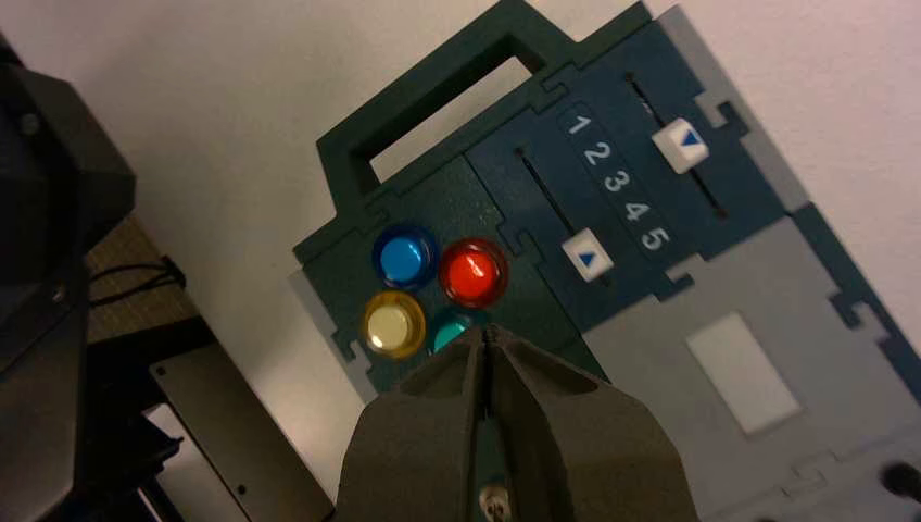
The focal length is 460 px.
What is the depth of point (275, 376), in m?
0.337
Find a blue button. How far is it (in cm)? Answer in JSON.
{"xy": [401, 255], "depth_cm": 21.3}
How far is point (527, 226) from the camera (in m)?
0.209
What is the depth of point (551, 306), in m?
0.210
